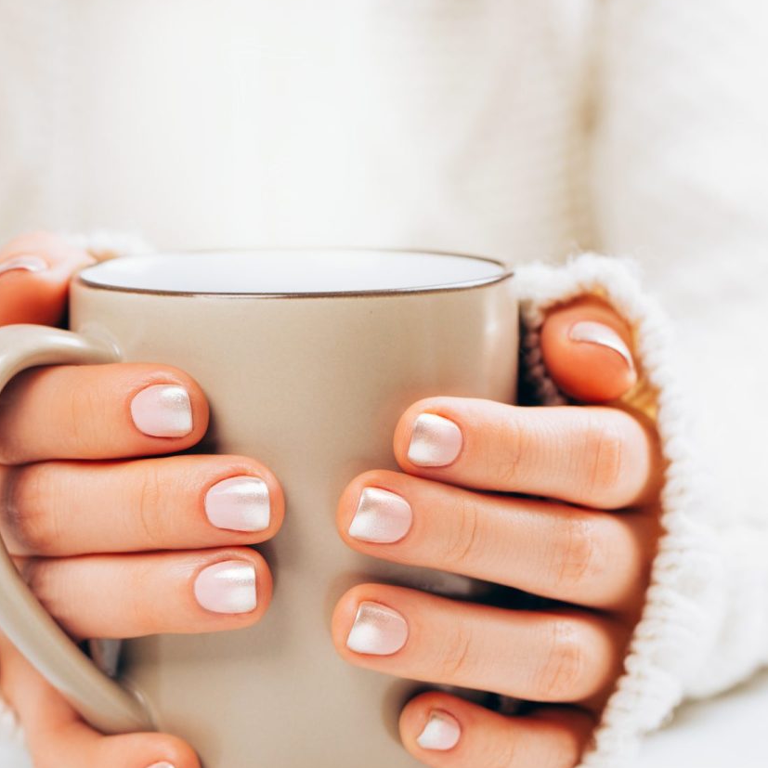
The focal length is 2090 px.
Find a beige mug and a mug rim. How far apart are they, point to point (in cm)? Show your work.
Beige mug: at (314, 432), depth ≈ 37.0 cm
Mug rim: at (332, 292), depth ≈ 36.4 cm
Gap in the image plane ≈ 2.4 cm
Depth gap = 37.0 - 36.4 = 0.6 cm
Total distance = √(gap in the image plane² + depth gap²) = √(2.4² + 0.6²) = 2.5 cm
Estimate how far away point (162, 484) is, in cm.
37.6
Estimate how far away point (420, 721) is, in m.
0.38
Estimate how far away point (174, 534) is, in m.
0.38
